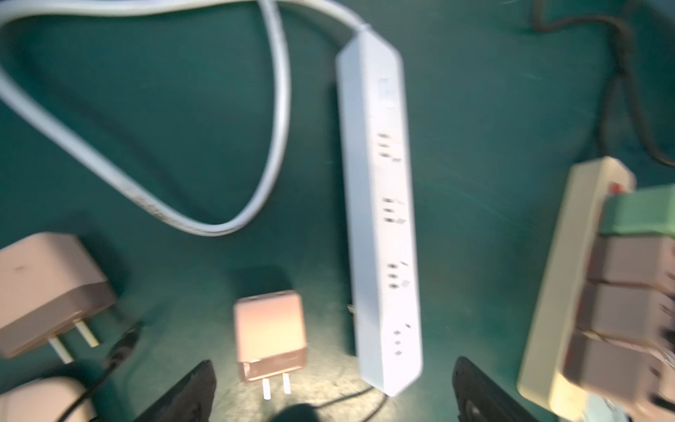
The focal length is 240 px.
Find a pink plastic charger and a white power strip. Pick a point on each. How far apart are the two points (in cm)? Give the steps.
Pink plastic charger: pixel (269, 340), depth ~ 14.4 cm
White power strip: pixel (379, 237), depth ~ 15.9 cm
Offset across the image ~ 9.0 cm
Depth offset = 15.9 - 14.4 = 1.5 cm
Total distance = sqrt(offset across the image**2 + depth offset**2) = sqrt(9.0**2 + 1.5**2) = 9.1 cm
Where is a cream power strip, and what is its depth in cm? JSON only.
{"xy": [559, 292], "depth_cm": 22.9}
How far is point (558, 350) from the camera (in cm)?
21.3
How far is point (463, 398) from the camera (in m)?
0.083
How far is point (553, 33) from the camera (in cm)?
26.4
